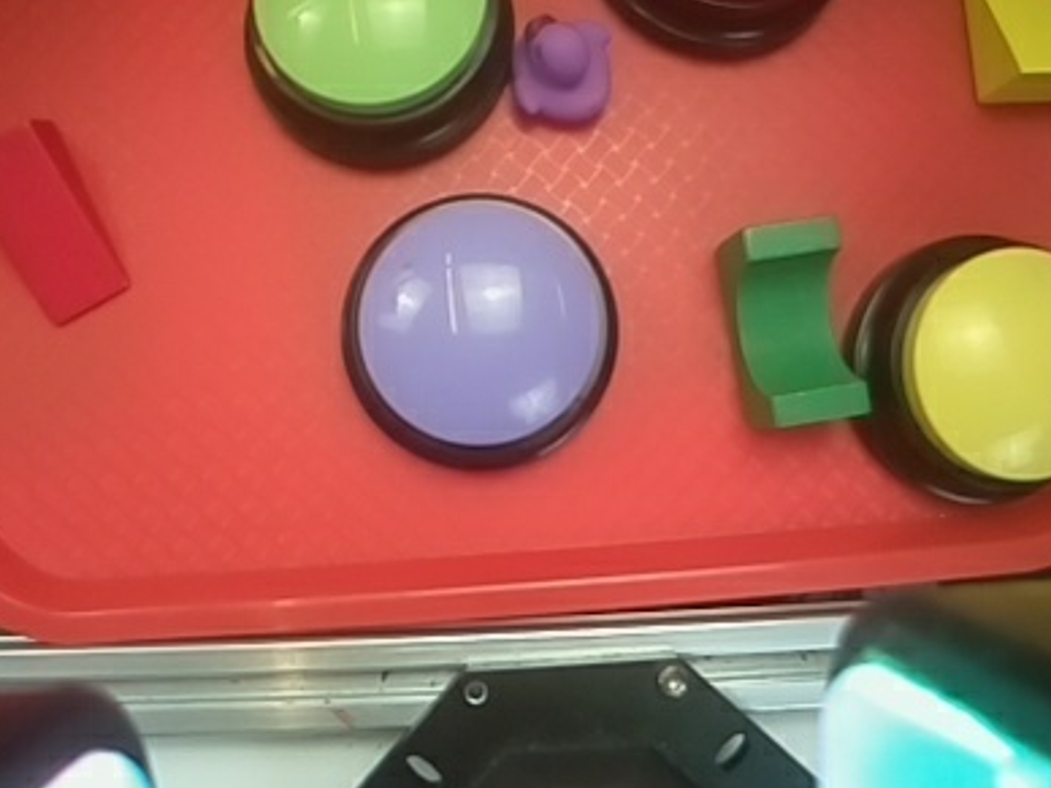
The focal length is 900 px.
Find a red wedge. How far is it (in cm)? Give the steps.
Pixel: (44, 220)
Opposite edges: (0, 137), (87, 311)
Size in the image = √((87 - 0)² + (311 - 137)²) = 195 px
Physical size ≈ 6.7 cm
Depth = focal length · physical size / size in the image = 900 · 6.7 / 195 = 30.9 cm
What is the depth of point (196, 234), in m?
0.308
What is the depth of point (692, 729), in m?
0.277
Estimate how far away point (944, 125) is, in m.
0.314
